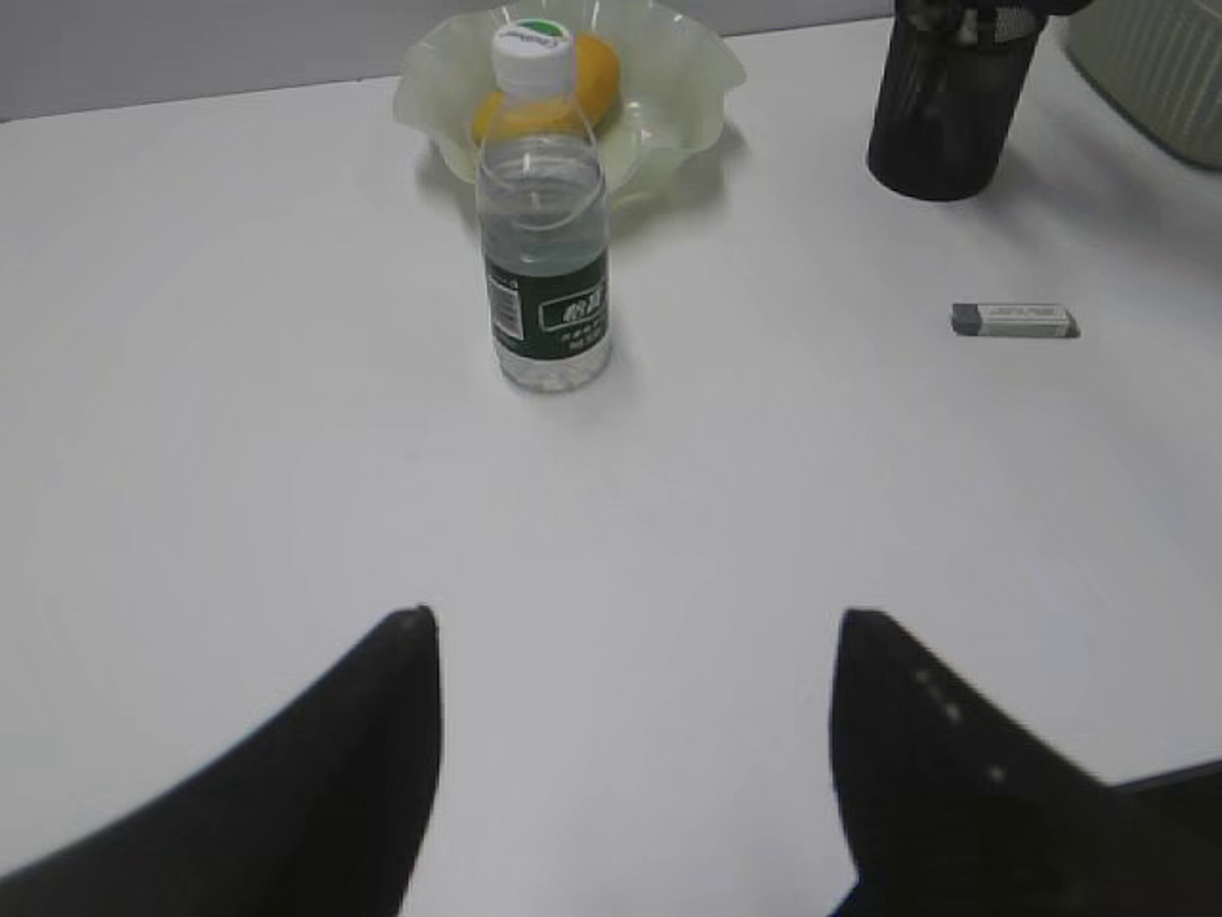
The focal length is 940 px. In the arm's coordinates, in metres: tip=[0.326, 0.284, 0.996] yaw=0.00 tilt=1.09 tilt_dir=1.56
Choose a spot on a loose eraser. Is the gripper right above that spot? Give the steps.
Loose eraser: at (1014, 319)
Where the gripper would land: below the picture
Offset right in the picture: about 0.207 m
Offset up in the picture: about 0.312 m
Picture right, in the arm's axes = (cos(yaw), sin(yaw)) = (cos(0.00), sin(0.00)) = (1.000, 0.000)
Picture up, in the arm's axes = (-sin(yaw), cos(yaw)) = (0.000, 1.000)
Move = offset right * picture right + offset up * picture up = 0.207 * (1.000, 0.000) + 0.312 * (0.000, 1.000) = (0.207, 0.312) m
Target = tip + move = (0.326, 0.284) + (0.207, 0.312) = (0.533, 0.596) m
Length of the move = sqrt(0.207^2 + 0.312^2) = 0.374 m
Lined up (within 0.02 m)? 0.374 >= 0.02, so no
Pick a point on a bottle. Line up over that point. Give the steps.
Bottle: at (545, 230)
Where the gripper would land: below the picture
Offset right in the picture: about -0.031 m
Offset up in the picture: about 0.275 m
Picture right, in the arm's axes = (cos(yaw), sin(yaw)) = (cos(0.00), sin(0.00)) = (1.000, 0.000)
Picture up, in the arm's axes = (-sin(yaw), cos(yaw)) = (0.000, 1.000)
Move = offset right * picture right + offset up * picture up = -0.031 * (1.000, 0.000) + 0.275 * (0.000, 1.000) = (-0.031, 0.275) m
Target = tip + move = (0.326, 0.284) + (-0.031, 0.275) = (0.295, 0.559) m
Length of the move = sqrt((-0.031)^2 + 0.275^2) = 0.277 m
Already lined up (within 0.02 m)? 0.277 >= 0.02, so no
